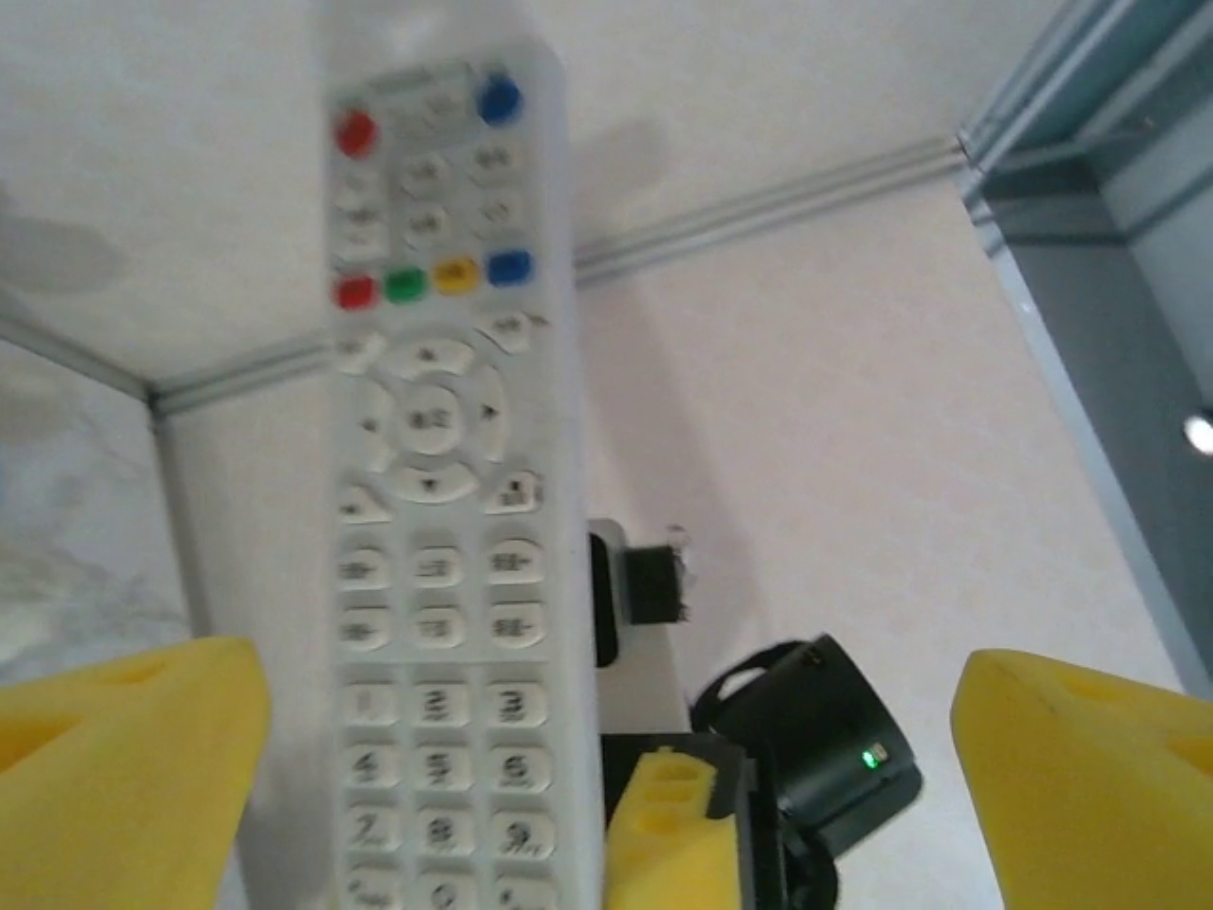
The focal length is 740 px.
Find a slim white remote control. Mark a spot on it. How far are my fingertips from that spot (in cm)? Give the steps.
Where the fingertips would meet: at (611, 683), depth ≈ 9.5 cm
Slim white remote control: at (469, 778), depth ≈ 12.1 cm
Forward = object depth - fingertip depth = 12.1 - 9.5 = 2.6 cm
Right of the fingertips ≈ -2.3 cm
Down from the fingertips ≈ 2.4 cm
Distance = √(forward² + right² + down²) = √(2.6² + (-2.3)² + 2.4²) = 4.2 cm
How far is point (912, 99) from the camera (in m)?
0.715
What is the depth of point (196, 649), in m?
0.087
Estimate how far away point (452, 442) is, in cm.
12.6
